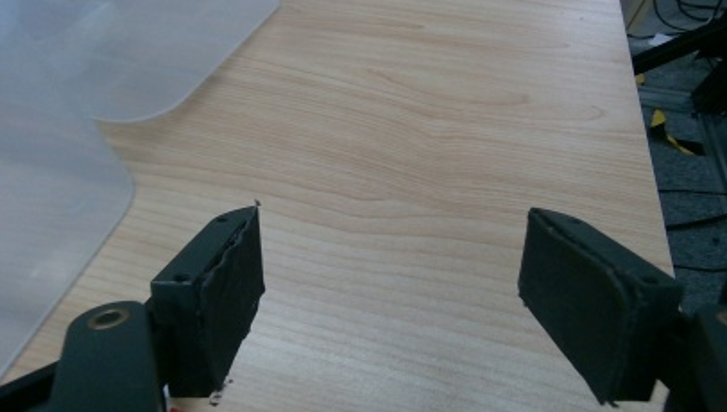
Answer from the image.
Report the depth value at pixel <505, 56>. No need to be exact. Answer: 0.26 metres or so.
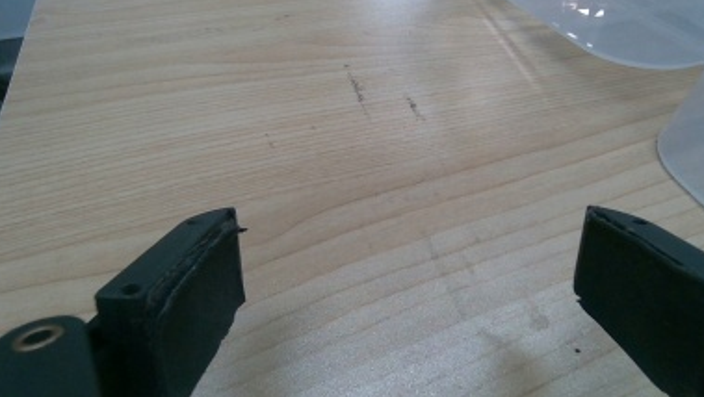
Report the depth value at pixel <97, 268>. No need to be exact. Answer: 0.18 metres or so.
